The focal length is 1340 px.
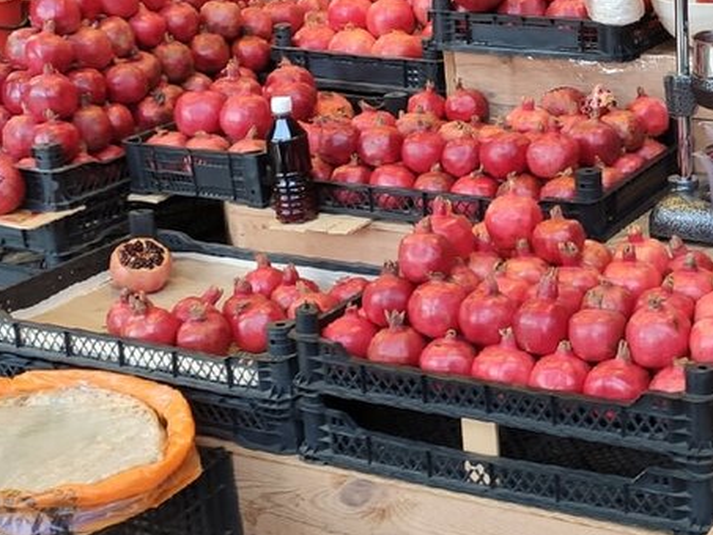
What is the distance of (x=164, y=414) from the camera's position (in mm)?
2281

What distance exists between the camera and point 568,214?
261 cm

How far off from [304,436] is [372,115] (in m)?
1.00

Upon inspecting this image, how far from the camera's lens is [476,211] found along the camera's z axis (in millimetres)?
2713

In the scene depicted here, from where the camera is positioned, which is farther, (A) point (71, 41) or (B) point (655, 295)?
(A) point (71, 41)

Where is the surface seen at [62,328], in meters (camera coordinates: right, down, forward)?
(-0.51, 0.11, 2.50)

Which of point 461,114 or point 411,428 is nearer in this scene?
point 411,428

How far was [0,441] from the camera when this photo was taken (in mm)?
2303

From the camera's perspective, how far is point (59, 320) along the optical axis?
2.74 metres

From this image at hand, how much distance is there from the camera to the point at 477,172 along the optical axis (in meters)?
2.79

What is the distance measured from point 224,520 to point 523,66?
1309 millimetres

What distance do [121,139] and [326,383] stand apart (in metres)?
1.36

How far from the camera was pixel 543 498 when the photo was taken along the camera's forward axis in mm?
2038

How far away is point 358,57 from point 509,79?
45 centimetres

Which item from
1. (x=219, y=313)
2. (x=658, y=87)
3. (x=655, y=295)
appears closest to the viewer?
(x=655, y=295)

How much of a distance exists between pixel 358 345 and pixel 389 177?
0.77 m

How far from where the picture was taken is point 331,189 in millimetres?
2977

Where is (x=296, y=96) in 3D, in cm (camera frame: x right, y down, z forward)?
(-14, -40, 320)

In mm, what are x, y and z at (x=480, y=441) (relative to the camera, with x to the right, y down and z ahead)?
(193, 270, 2091)

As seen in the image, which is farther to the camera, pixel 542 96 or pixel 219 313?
pixel 542 96

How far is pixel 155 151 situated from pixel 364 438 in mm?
1225

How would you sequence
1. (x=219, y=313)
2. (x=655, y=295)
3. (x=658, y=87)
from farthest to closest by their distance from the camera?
(x=658, y=87), (x=219, y=313), (x=655, y=295)

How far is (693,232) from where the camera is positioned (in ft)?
8.48
